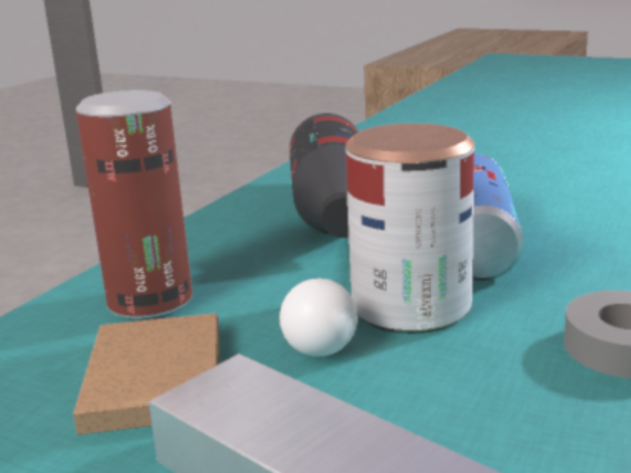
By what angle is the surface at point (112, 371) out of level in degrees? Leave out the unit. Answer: 0
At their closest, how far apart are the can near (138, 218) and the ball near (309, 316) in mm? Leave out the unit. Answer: 83
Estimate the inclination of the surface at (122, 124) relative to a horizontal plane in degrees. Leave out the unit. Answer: 90
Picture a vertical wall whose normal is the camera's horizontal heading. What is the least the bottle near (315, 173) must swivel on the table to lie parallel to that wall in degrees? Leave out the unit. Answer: 87
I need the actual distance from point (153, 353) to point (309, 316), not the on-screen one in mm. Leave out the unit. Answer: 86
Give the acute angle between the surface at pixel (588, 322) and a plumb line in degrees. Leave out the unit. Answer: 90
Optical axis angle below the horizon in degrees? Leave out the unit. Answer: 21
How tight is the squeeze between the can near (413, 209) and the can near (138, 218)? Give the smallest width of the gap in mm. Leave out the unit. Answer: 104
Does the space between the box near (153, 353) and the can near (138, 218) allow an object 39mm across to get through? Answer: Nope
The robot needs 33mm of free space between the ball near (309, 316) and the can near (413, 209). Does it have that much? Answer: Nope
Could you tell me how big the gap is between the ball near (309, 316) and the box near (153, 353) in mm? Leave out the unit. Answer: 36
